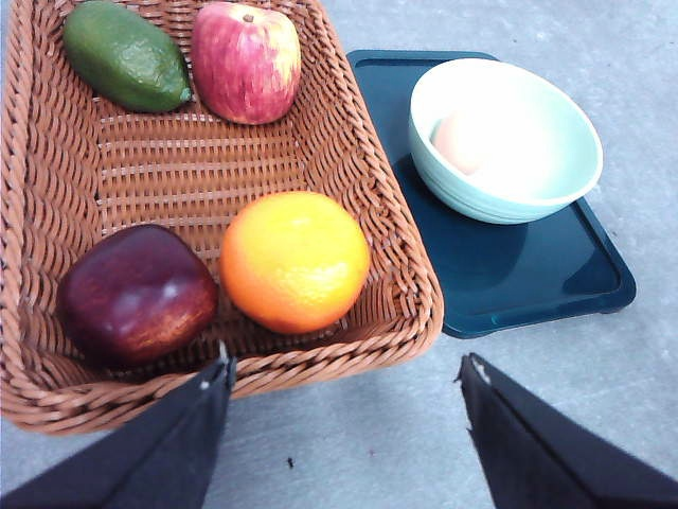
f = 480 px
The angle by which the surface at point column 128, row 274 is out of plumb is 84 deg.
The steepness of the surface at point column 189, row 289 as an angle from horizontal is 37 deg.
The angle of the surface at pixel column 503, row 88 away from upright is 24 deg.
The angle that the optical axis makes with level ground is 56 deg.
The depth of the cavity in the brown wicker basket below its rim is 5.5 centimetres.
